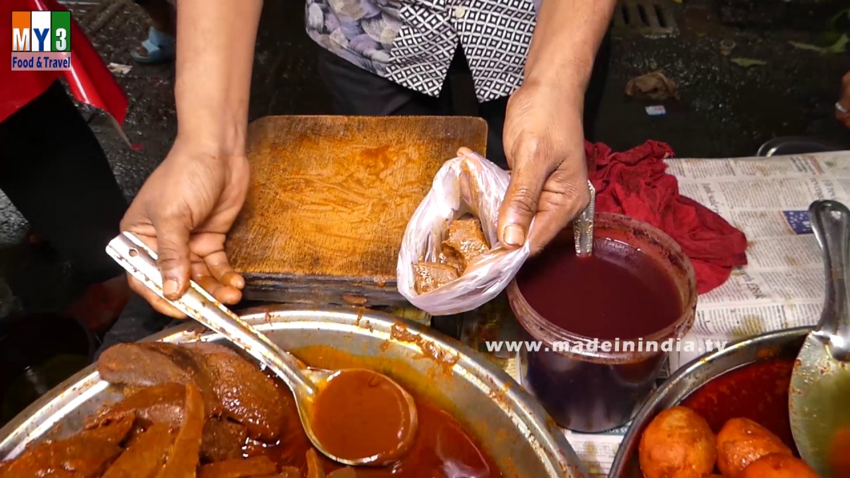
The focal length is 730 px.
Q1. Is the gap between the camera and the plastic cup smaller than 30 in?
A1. Yes

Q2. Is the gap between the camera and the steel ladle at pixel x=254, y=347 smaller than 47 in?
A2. Yes

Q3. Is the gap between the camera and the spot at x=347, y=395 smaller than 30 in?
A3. Yes

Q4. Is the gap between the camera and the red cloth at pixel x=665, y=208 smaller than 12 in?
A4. No

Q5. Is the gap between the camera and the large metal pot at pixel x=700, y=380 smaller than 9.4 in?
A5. No

